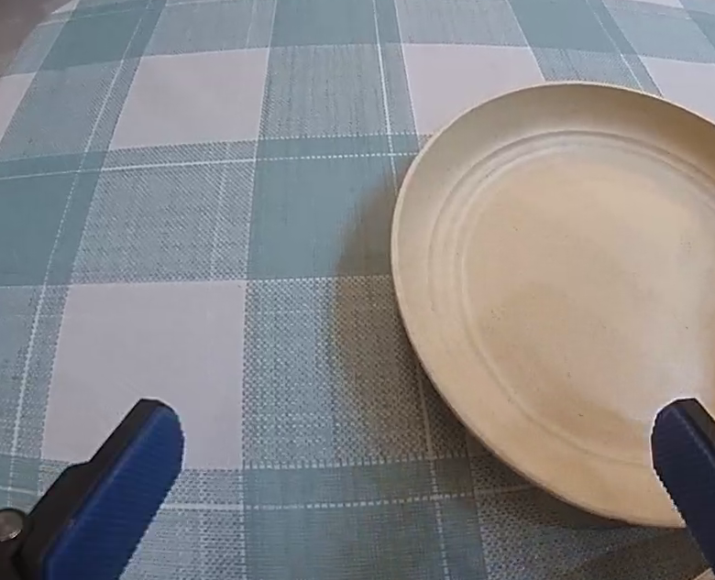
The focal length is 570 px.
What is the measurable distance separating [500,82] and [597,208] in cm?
9.6

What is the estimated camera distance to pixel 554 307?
20.0 centimetres

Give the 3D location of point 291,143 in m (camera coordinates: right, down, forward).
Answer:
(-0.031, -0.066, 0.250)

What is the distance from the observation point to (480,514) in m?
0.167

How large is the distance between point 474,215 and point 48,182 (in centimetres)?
19.8

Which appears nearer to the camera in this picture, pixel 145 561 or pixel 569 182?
pixel 145 561

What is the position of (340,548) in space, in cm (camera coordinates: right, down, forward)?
(-0.7, 8.0, 16.2)

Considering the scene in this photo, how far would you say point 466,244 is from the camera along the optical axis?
0.689 ft

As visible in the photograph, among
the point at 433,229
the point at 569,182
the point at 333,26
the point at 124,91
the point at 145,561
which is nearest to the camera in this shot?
the point at 145,561

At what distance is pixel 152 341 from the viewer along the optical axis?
198mm

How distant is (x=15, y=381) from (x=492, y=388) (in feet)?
0.581

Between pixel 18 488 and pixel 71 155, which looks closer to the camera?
pixel 18 488

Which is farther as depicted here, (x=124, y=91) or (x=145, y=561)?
(x=124, y=91)

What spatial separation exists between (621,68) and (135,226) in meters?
0.278

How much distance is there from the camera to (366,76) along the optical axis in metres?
0.276

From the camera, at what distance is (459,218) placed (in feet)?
0.698

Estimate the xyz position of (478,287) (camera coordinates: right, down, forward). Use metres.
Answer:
(0.044, -0.001, 0.203)

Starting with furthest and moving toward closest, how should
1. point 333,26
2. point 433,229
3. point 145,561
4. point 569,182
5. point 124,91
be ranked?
point 333,26 > point 124,91 > point 569,182 > point 433,229 > point 145,561

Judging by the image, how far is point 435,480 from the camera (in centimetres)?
17.3

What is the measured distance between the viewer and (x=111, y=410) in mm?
183

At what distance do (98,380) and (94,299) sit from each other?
0.115 ft

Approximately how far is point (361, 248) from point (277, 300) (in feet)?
0.128

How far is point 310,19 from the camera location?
0.305 m
